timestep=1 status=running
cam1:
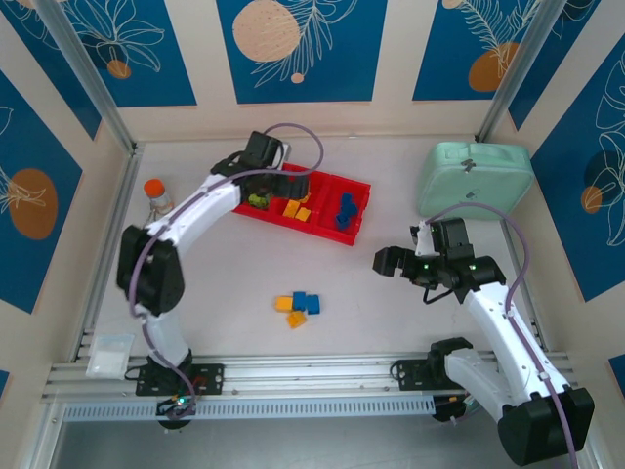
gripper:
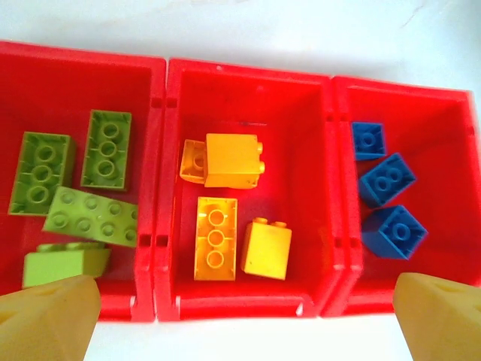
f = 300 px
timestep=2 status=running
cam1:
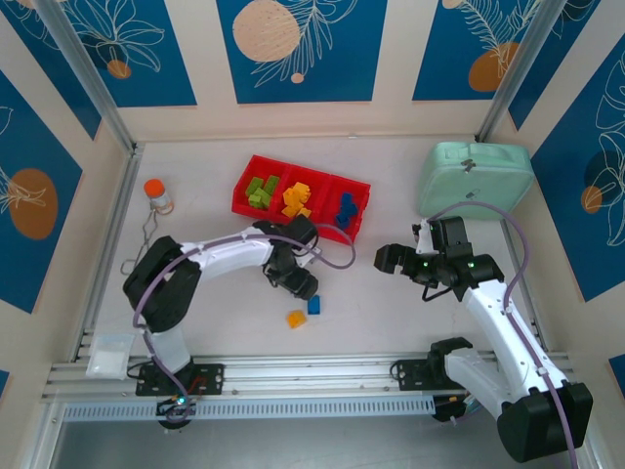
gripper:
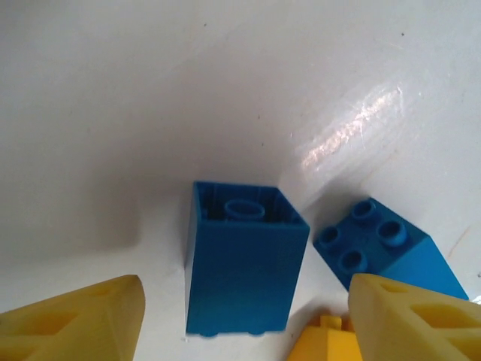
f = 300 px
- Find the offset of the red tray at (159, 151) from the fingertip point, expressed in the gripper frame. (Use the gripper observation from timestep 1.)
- left by 2.1 inches, up by 0.3 inches and forward by 4.1 inches
